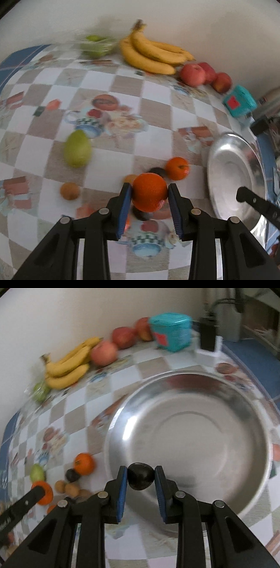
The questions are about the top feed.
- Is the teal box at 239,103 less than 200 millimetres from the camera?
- nope
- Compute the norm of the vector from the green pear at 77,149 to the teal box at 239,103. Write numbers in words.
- four hundred twenty-five millimetres
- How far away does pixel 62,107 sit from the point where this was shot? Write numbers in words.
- two hundred twelve millimetres
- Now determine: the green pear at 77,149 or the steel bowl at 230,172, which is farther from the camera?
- the steel bowl
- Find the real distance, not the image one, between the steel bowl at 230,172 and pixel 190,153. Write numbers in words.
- one hundred seventeen millimetres
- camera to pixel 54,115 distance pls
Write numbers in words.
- two hundred millimetres
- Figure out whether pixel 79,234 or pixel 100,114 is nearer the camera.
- pixel 79,234
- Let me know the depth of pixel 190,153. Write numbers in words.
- two hundred thirty-two millimetres
